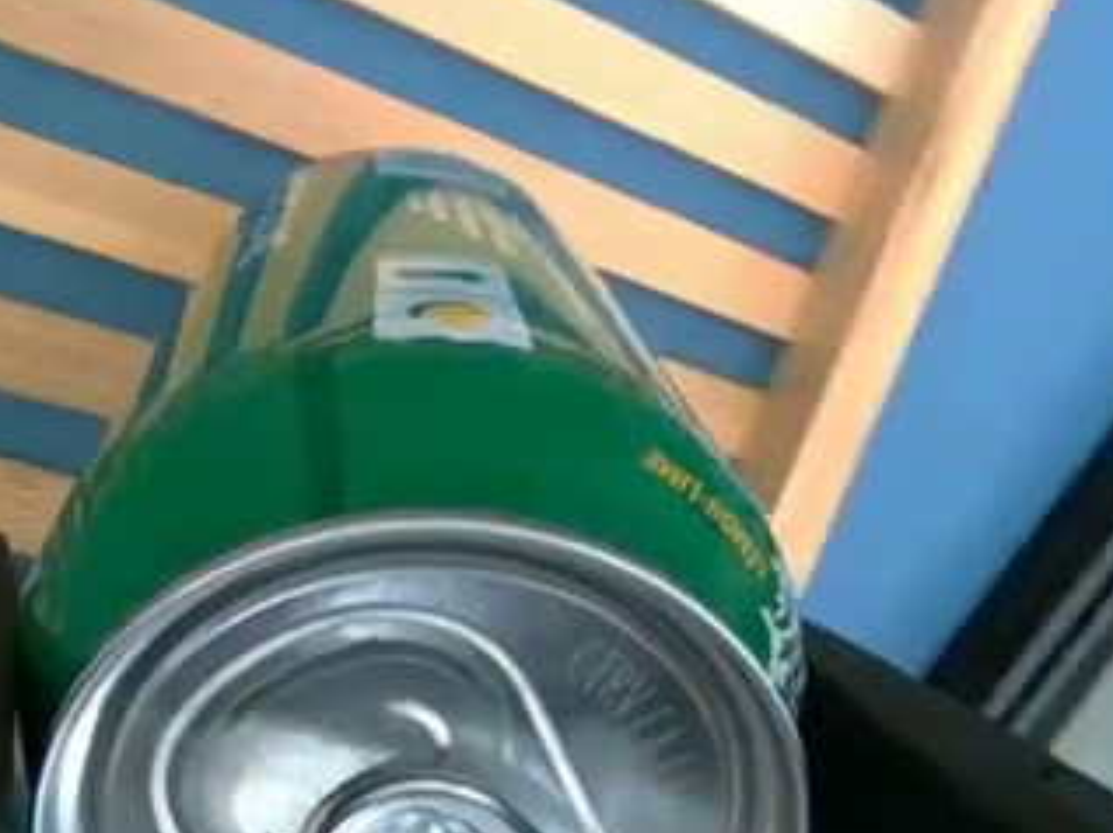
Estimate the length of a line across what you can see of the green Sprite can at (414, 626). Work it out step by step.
Real span ≈ 5.7 cm
Opposite edges: (25, 637), (795, 617)
Span in the image = √((795 - 25)² + (637 - 617)²) = 770 px
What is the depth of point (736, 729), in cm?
8.0
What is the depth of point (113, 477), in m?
0.09
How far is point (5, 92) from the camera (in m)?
0.18
